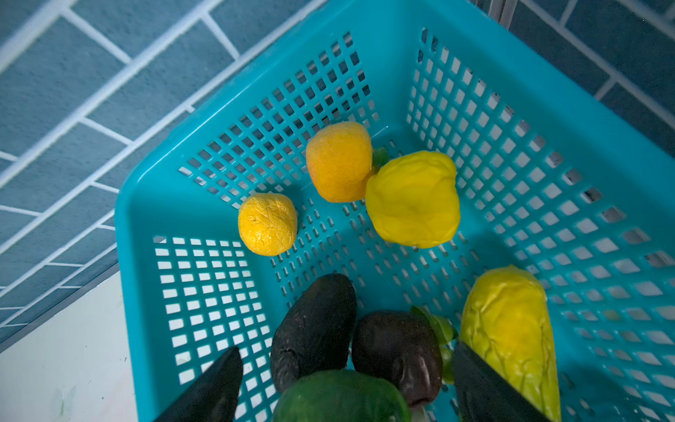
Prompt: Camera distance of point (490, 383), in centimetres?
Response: Approximately 7.1 cm.

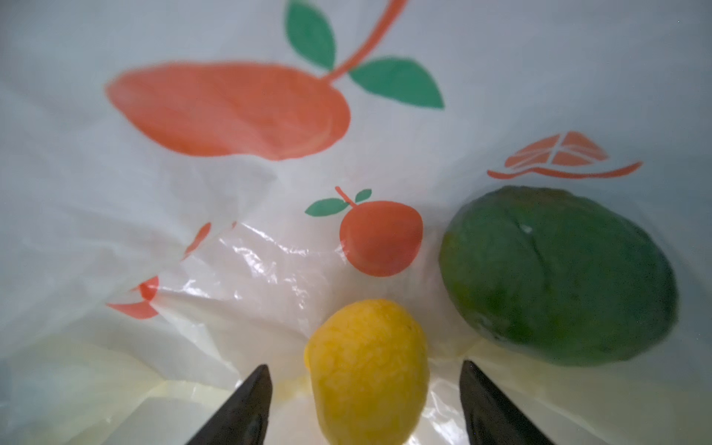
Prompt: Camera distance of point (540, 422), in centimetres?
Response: Approximately 11.9 cm.

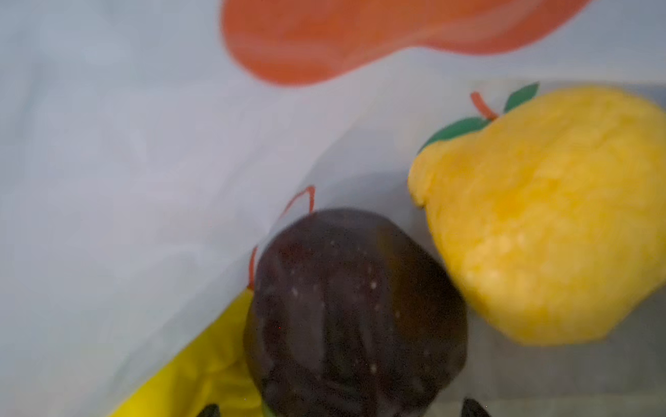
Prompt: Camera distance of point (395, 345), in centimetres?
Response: Approximately 7.1 cm.

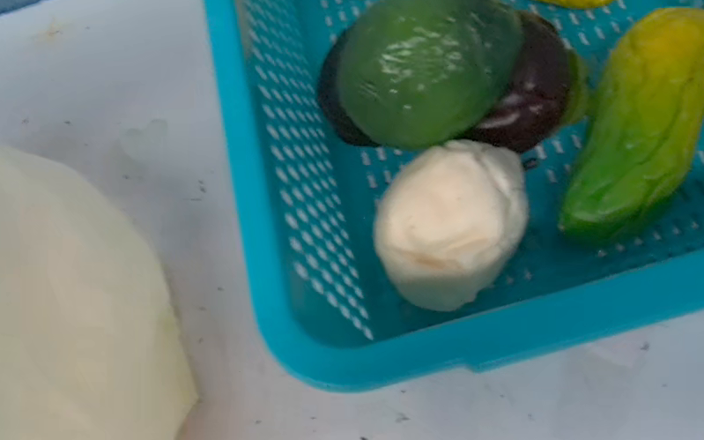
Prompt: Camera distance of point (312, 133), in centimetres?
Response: Approximately 32.4 cm.

